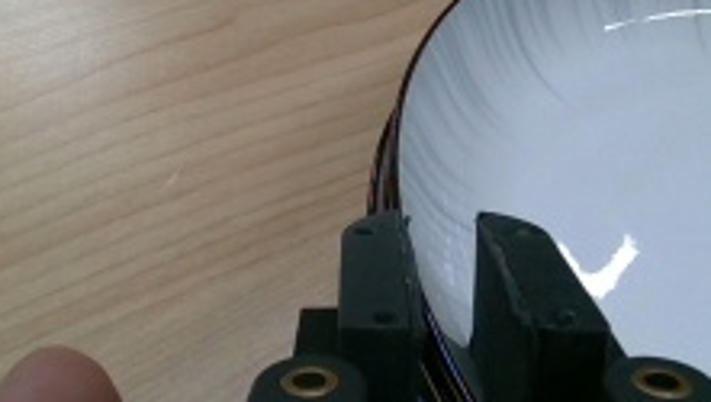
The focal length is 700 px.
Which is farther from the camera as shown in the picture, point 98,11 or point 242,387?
point 98,11

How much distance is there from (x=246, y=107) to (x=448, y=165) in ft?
0.22

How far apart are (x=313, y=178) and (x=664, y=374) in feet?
0.40

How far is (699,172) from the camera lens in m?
0.18

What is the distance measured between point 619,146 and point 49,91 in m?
0.15

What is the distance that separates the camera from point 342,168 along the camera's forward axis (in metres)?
0.18

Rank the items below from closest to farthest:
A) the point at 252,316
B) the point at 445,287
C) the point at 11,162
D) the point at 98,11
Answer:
the point at 445,287, the point at 252,316, the point at 11,162, the point at 98,11

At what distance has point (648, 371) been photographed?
6.9 cm

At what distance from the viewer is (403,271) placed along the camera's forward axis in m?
0.09

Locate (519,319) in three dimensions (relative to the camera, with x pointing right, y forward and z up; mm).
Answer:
(18, 76, -13)

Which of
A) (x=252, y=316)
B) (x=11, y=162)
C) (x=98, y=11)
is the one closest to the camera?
(x=252, y=316)

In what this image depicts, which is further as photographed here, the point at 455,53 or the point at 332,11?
the point at 332,11

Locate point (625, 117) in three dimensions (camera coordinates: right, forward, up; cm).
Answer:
(7.1, 18.2, 2.2)

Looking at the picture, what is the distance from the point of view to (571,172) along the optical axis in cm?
17.1

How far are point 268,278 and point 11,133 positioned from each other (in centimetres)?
7.6

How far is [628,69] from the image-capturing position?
186mm

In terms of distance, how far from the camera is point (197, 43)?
0.682ft

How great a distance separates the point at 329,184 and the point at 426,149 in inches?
1.53

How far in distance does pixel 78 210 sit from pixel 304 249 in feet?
0.17

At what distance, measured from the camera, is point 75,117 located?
0.18m

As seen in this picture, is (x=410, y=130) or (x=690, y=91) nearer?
(x=410, y=130)

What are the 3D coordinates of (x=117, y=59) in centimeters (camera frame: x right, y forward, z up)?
(-6.6, 19.9, 3.9)

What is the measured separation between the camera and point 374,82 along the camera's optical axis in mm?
206
